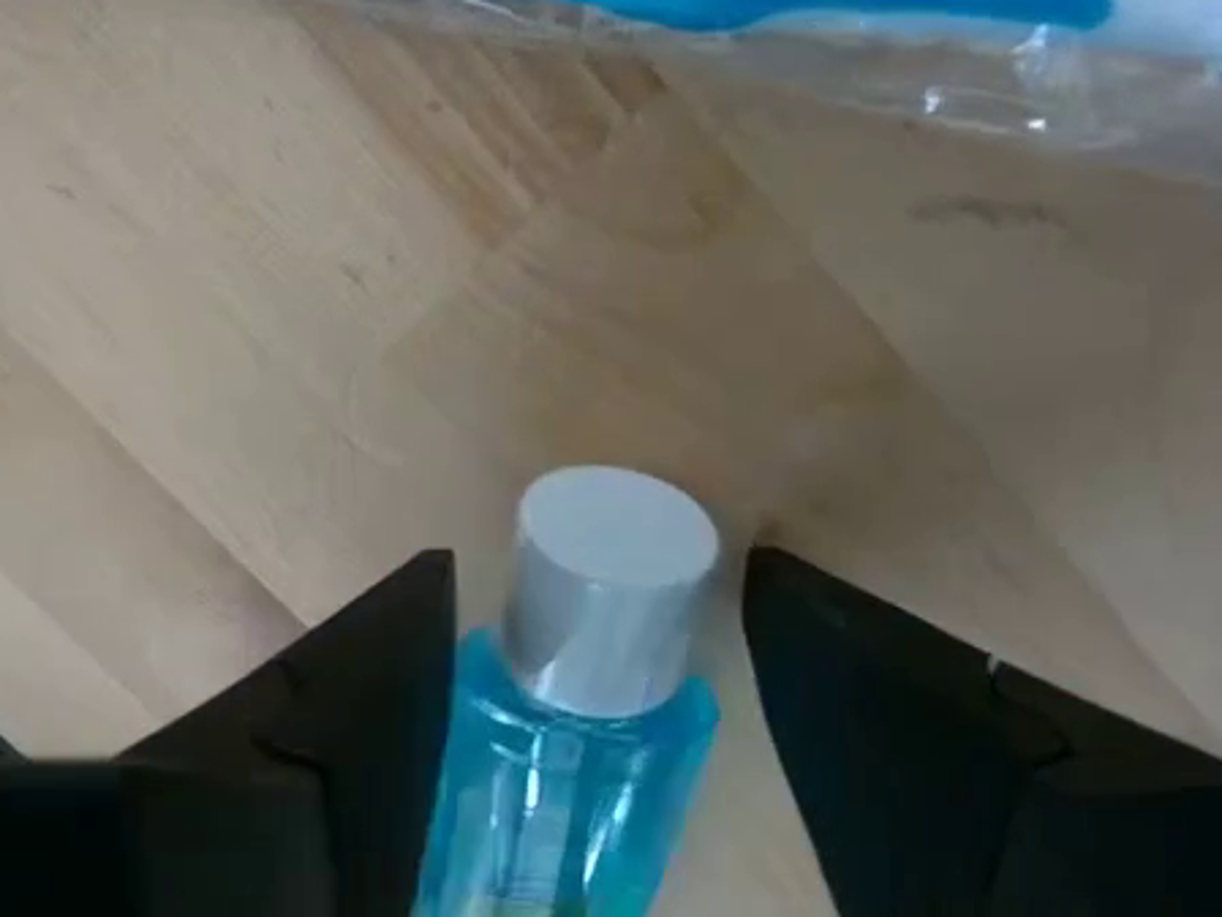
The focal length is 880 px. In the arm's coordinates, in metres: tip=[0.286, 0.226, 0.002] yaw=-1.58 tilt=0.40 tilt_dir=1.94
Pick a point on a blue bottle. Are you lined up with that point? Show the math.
Blue bottle: pixel (581, 711)
Spot straight below the gripper: (600, 581)
Offset right in the picture ≈ 0.003 m
Offset up in the picture ≈ -0.007 m
Picture right, in the arm's axes = (cos(yaw), sin(yaw)) = (cos(-1.58), sin(-1.58)) = (-0.009, -1.000)
Picture up, in the arm's axes = (-sin(yaw), cos(yaw)) = (1.000, -0.009)
Move = offset right × picture right + offset up × picture up = 0.003 × (-0.009, -1.000) + (-0.007) × (1.000, -0.009) = (-0.007, -0.003) m
Goal = tip + move = (0.286, 0.226) + (-0.007, -0.003) = (0.279, 0.223) m
Distance to move = √((-0.007)² + (-0.003)²) = 0.008 m
Lined up (within 0.02 m)? 0.008 < 0.02, so yes
